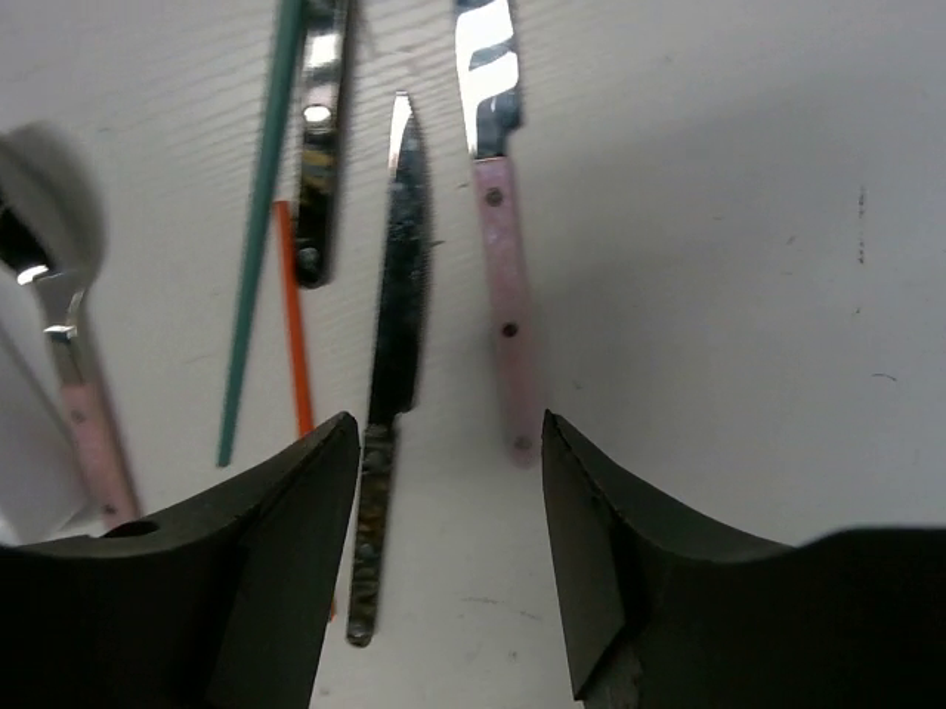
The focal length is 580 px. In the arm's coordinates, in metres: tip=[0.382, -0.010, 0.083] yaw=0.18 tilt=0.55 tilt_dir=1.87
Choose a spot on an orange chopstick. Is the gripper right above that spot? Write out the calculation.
Orange chopstick: at (297, 327)
Going straight down, the gripper lands at: (471, 345)
Error right in the picture ~ -0.064 m
Error up in the picture ~ 0.007 m
Picture right, in the arm's axes = (cos(yaw), sin(yaw)) = (cos(0.18), sin(0.18)) = (0.984, 0.179)
Picture up, in the arm's axes = (-sin(yaw), cos(yaw)) = (-0.179, 0.984)
Move = error right * picture right + error up * picture up = -0.064 * (0.984, 0.179) + 0.007 * (-0.179, 0.984) = (-0.064, -0.005) m
Goal = tip + move = (0.382, -0.010) + (-0.064, -0.005) = (0.318, -0.015) m
Distance to move = sqrt((-0.064)**2 + (-0.005)**2) = 0.064 m
Lined up (within 0.02 m)? 0.064 >= 0.02, so no
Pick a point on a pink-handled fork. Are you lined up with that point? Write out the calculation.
Pink-handled fork: at (93, 437)
Going straight down, the gripper lands at: (471, 345)
Error right in the picture ~ -0.152 m
Error up in the picture ~ -0.040 m
Picture right, in the arm's axes = (cos(yaw), sin(yaw)) = (cos(0.18), sin(0.18)) = (0.984, 0.179)
Picture up, in the arm's axes = (-sin(yaw), cos(yaw)) = (-0.179, 0.984)
Move = error right * picture right + error up * picture up = -0.152 * (0.984, 0.179) + (-0.040) * (-0.179, 0.984) = (-0.142, -0.067) m
Goal = tip + move = (0.382, -0.010) + (-0.142, -0.067) = (0.240, -0.077) m
Distance to move = sqrt((-0.142)**2 + (-0.067)**2) = 0.157 m
Lined up (within 0.02 m)? 0.157 >= 0.02, so no
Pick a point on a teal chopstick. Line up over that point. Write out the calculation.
Teal chopstick: at (259, 222)
Going straight down, the gripper lands at: (471, 345)
Error right in the picture ~ -0.074 m
Error up in the picture ~ 0.045 m
Picture right, in the arm's axes = (cos(yaw), sin(yaw)) = (cos(0.18), sin(0.18)) = (0.984, 0.179)
Picture up, in the arm's axes = (-sin(yaw), cos(yaw)) = (-0.179, 0.984)
Move = error right * picture right + error up * picture up = -0.074 * (0.984, 0.179) + 0.045 * (-0.179, 0.984) = (-0.081, 0.031) m
Goal = tip + move = (0.382, -0.010) + (-0.081, 0.031) = (0.301, 0.021) m
Distance to move = sqrt((-0.081)**2 + 0.031**2) = 0.087 m
Lined up before moving (within 0.02 m)? 0.087 >= 0.02, so no
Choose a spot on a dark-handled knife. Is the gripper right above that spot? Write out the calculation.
Dark-handled knife: at (392, 371)
Going straight down, the gripper lands at: (471, 345)
Error right in the picture ~ -0.029 m
Error up in the picture ~ -0.010 m
Picture right, in the arm's axes = (cos(yaw), sin(yaw)) = (cos(0.18), sin(0.18)) = (0.984, 0.179)
Picture up, in the arm's axes = (-sin(yaw), cos(yaw)) = (-0.179, 0.984)
Move = error right * picture right + error up * picture up = -0.029 * (0.984, 0.179) + (-0.010) * (-0.179, 0.984) = (-0.027, -0.015) m
Goal = tip + move = (0.382, -0.010) + (-0.027, -0.015) = (0.355, -0.025) m
Distance to move = sqrt((-0.027)**2 + (-0.015)**2) = 0.031 m
Lined up (within 0.02 m)? 0.031 >= 0.02, so no
